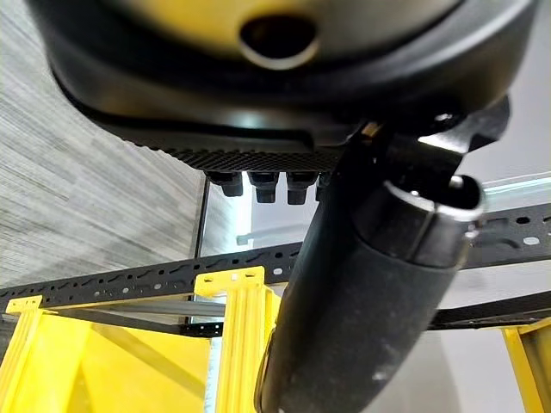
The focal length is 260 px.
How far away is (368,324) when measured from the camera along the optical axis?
76mm

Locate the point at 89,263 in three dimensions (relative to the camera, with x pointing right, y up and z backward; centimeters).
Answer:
(-51.8, -12.2, -69.7)

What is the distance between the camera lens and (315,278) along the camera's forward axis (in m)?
0.080

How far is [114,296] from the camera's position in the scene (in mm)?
390

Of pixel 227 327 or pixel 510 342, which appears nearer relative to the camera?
pixel 227 327

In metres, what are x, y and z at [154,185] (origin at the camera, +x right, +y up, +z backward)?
(-0.478, 0.121, -0.967)

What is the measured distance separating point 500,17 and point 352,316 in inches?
2.80

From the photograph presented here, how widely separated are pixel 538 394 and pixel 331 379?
76.4 centimetres

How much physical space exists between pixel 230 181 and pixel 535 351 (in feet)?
2.604

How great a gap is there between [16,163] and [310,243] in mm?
794

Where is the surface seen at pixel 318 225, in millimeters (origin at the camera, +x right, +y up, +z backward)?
(11, -2, -79)

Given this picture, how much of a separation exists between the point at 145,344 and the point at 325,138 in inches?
26.71

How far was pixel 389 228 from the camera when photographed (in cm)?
6.3

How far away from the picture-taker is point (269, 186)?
14.6cm

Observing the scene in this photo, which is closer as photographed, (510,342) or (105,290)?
(105,290)

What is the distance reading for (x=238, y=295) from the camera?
0.325 meters

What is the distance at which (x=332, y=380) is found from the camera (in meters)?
0.086

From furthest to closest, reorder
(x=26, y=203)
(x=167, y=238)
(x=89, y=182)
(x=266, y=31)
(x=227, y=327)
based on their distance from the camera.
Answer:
(x=167, y=238), (x=89, y=182), (x=26, y=203), (x=227, y=327), (x=266, y=31)

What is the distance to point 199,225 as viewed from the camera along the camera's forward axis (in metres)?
1.173

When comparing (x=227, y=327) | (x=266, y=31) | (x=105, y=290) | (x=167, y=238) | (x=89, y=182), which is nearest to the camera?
(x=266, y=31)

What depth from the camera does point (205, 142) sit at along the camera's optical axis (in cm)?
6.8

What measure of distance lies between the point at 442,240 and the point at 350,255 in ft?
0.072

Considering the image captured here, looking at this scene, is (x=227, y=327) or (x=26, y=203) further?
(x=26, y=203)
